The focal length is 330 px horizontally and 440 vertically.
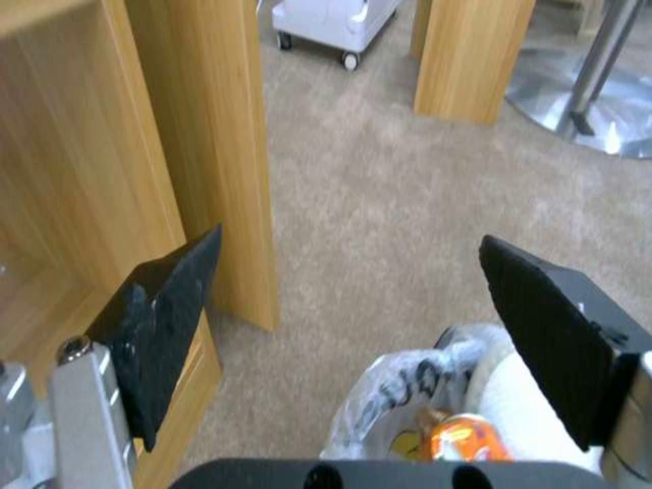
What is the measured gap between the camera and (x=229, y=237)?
47.1cm

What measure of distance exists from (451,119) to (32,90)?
3.035ft

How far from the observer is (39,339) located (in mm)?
427

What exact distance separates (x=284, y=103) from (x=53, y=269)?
661 mm

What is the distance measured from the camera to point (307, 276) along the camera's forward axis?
24.81 inches

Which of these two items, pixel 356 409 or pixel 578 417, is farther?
pixel 356 409

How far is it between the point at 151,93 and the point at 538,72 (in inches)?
48.45

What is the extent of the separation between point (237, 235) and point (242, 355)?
163mm

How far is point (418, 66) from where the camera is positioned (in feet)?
3.78

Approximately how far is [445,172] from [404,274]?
0.29 m

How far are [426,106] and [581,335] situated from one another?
95.3 centimetres

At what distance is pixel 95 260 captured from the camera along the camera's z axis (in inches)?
17.02

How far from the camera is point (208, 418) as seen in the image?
1.569 ft

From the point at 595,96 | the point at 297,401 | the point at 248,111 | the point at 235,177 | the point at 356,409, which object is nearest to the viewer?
the point at 356,409

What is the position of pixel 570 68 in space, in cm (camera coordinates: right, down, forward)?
(86.0, -46.4, 114.8)

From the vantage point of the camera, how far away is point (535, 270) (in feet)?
0.31

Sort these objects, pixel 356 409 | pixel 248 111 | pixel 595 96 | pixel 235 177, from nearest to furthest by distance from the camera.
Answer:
pixel 356 409 → pixel 248 111 → pixel 235 177 → pixel 595 96

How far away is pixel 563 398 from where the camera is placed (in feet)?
0.28

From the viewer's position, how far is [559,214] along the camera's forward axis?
0.74 m

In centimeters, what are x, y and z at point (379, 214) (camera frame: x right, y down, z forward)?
(12.2, -5.0, 72.8)

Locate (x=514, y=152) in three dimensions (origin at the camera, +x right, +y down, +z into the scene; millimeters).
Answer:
(507, -185, 879)

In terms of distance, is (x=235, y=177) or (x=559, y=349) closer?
(x=559, y=349)

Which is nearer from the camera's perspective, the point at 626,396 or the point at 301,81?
the point at 626,396
